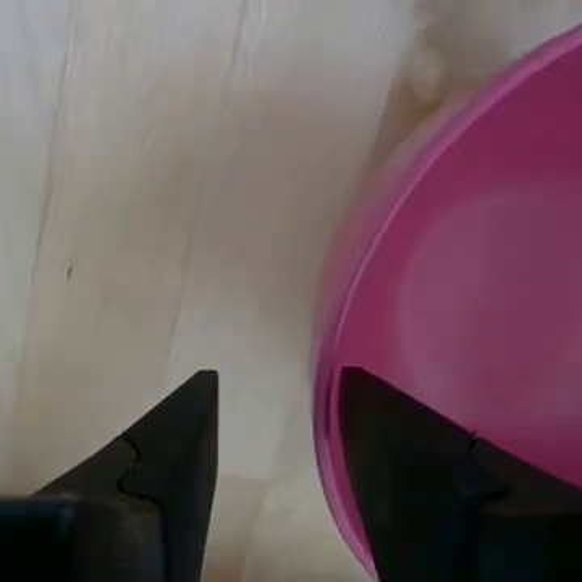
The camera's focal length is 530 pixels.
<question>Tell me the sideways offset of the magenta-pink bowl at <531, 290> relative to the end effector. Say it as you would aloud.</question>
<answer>right by three inches</answer>
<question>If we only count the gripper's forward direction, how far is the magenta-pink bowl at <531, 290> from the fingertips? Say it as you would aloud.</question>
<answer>two inches</answer>
